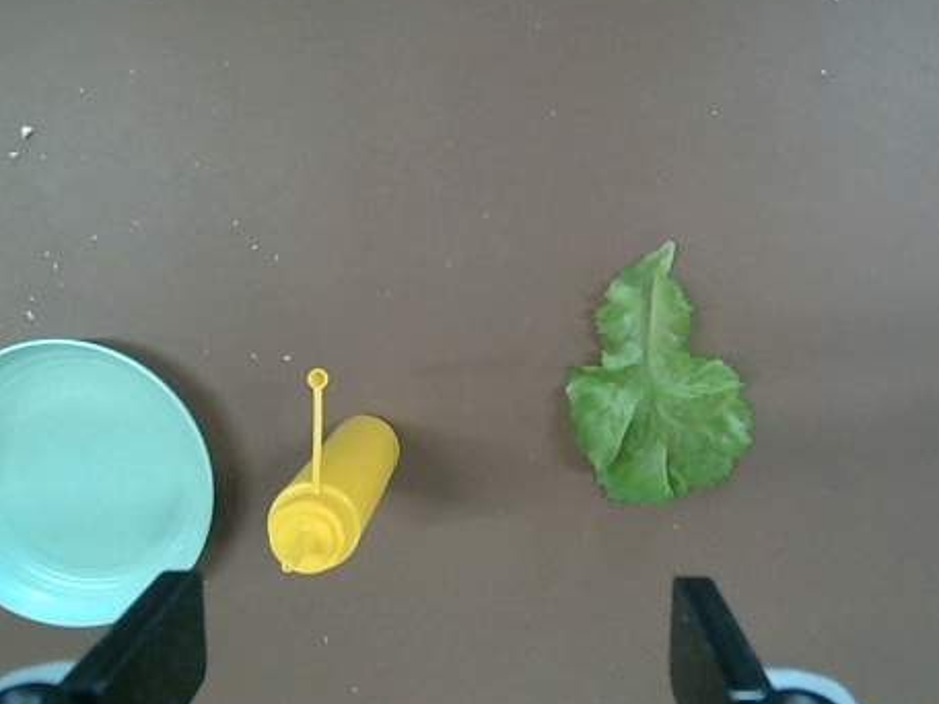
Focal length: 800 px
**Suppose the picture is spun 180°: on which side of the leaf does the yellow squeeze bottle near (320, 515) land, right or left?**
right

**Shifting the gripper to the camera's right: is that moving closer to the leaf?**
yes

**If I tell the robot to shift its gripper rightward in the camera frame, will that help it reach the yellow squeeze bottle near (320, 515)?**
no

